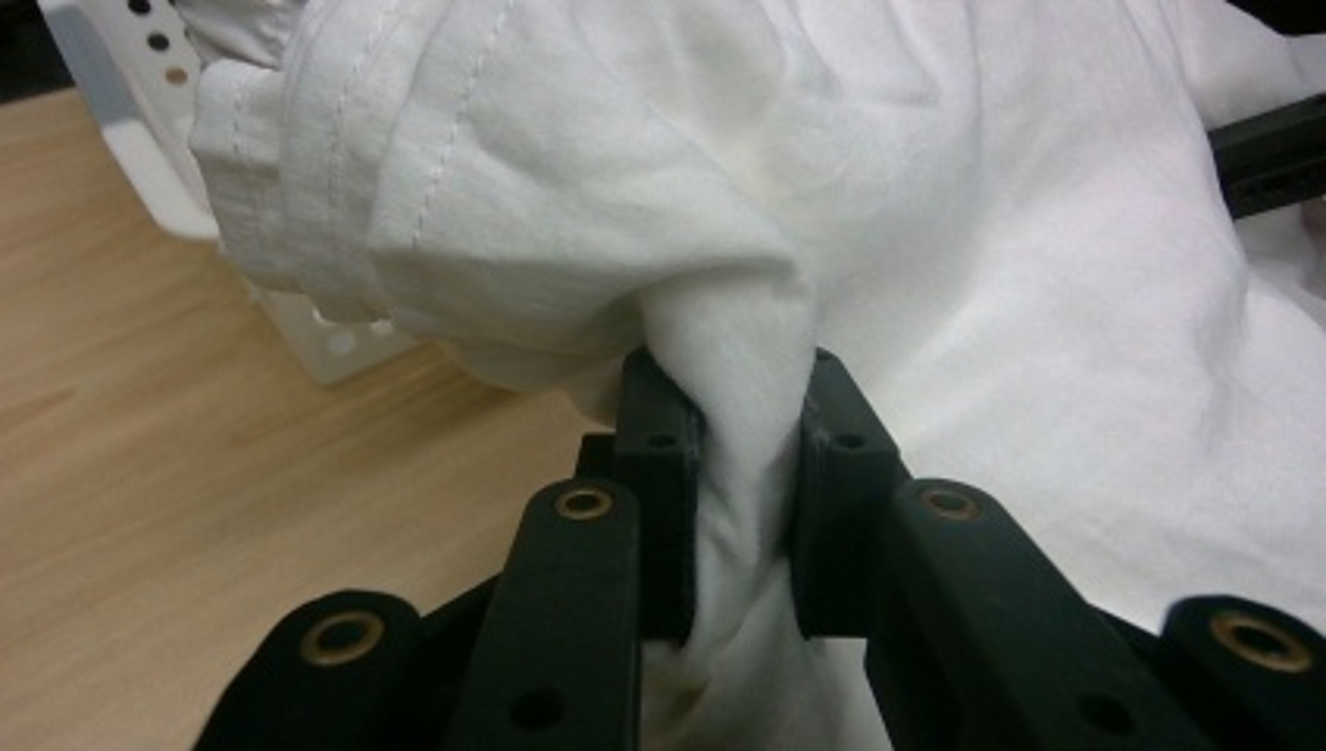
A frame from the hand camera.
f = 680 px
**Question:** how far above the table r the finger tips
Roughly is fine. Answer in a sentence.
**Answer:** The tips are 11 cm up.

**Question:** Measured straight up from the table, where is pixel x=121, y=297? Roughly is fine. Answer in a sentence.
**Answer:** It's 0 cm up.

